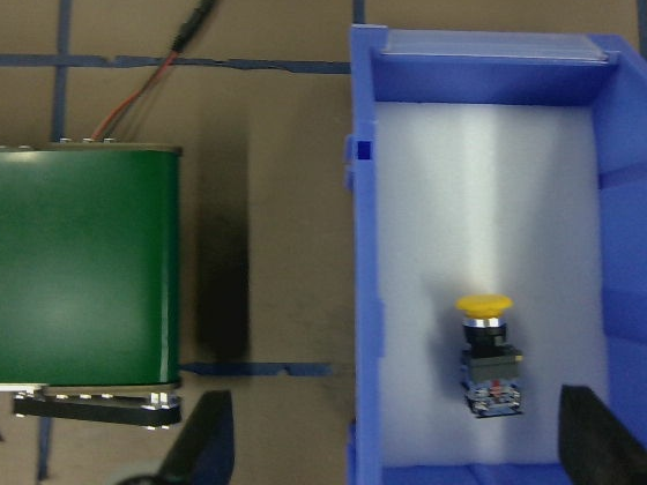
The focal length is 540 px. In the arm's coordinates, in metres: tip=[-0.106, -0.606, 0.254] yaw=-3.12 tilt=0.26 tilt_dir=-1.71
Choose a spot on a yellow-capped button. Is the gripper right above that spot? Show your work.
Yellow-capped button: pixel (486, 352)
Spot straight below the gripper: (368, 352)
Offset right in the picture ≈ 0.086 m
Offset up in the picture ≈ -0.012 m
Picture right, in the arm's axes = (cos(yaw), sin(yaw)) = (cos(-3.12), sin(-3.12)) = (-1.000, -0.022)
Picture up, in the arm's axes = (-sin(yaw), cos(yaw)) = (0.022, -1.000)
Move = offset right × picture right + offset up × picture up = 0.086 × (-1.000, -0.022) + (-0.012) × (0.022, -1.000) = (-0.086, 0.010) m
New position = tip + move = (-0.106, -0.606) + (-0.086, 0.010) = (-0.192, -0.596) m
Length of the move = √((-0.086)² + 0.010²) = 0.087 m
Lined up (within 0.02 m)? 0.087 ≥ 0.02, so no
